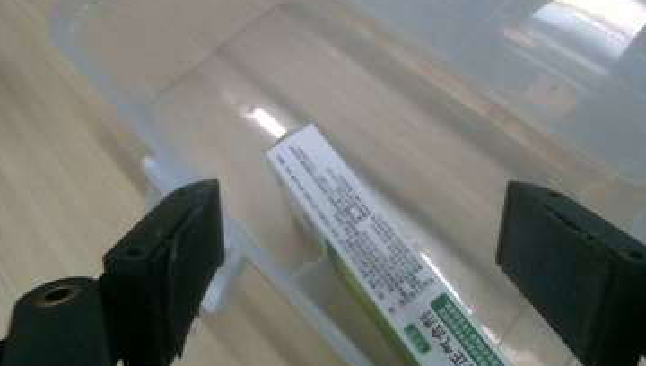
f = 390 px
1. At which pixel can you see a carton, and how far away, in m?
column 366, row 230, 0.163 m
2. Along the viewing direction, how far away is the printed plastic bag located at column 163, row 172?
This photo doesn't show any printed plastic bag.
